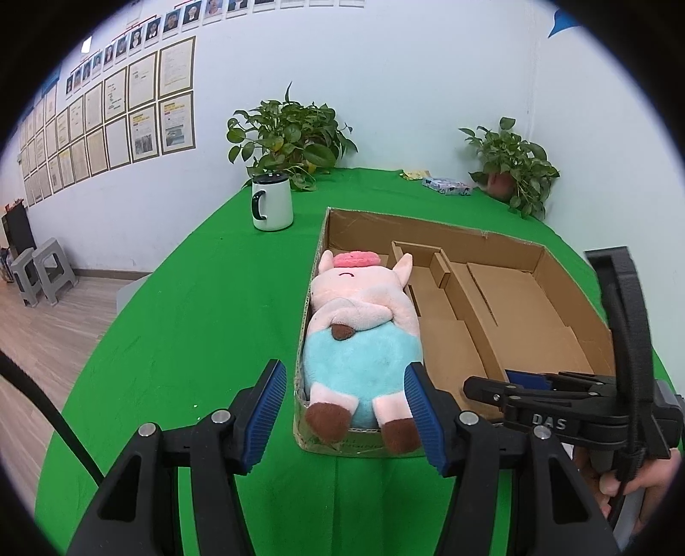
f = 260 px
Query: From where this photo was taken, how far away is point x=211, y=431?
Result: approx. 6.7 cm
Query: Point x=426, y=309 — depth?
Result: approx. 30.0 cm
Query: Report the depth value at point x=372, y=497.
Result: approx. 17.0 cm
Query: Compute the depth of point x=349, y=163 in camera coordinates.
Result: approx. 105.6 cm
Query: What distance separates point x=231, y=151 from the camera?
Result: approx. 76.9 cm
